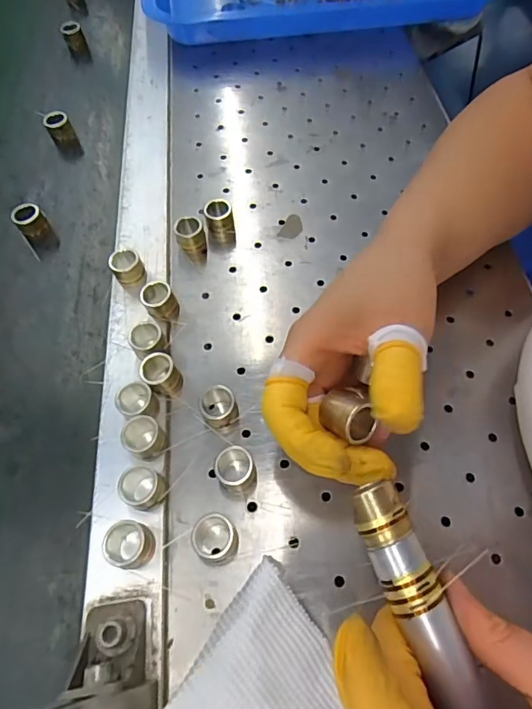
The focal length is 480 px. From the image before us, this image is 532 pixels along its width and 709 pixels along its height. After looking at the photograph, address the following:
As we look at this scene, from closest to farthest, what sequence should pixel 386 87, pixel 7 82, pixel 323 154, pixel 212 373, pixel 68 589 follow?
1. pixel 68 589
2. pixel 212 373
3. pixel 323 154
4. pixel 386 87
5. pixel 7 82

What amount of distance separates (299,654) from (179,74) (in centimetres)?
48.6

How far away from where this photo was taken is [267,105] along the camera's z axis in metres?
0.435

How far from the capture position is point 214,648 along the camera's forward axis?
0.211m

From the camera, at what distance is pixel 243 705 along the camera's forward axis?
206 millimetres

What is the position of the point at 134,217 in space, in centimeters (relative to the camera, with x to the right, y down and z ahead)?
(-10.2, -10.9, 37.2)

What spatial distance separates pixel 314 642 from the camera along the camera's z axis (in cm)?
22.3

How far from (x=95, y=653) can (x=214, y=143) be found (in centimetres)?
36.6

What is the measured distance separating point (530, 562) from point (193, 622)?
0.559 ft

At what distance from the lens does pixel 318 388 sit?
0.239 m

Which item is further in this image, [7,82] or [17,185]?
[7,82]

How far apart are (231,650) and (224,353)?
15.8cm

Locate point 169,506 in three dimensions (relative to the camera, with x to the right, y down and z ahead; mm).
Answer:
(-51, 80, 269)

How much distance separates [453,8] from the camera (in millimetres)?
484

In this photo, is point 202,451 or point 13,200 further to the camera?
point 13,200

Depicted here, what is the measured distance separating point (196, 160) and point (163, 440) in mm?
241

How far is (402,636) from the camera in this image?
180mm

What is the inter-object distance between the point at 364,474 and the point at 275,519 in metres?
0.070

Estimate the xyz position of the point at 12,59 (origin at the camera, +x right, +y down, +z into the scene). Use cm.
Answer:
(-28.4, -33.3, 52.4)

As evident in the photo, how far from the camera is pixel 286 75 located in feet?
1.495

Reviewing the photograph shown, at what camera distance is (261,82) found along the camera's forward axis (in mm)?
452

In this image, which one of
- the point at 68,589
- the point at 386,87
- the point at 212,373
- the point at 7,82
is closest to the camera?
the point at 68,589

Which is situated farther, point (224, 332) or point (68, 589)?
point (224, 332)
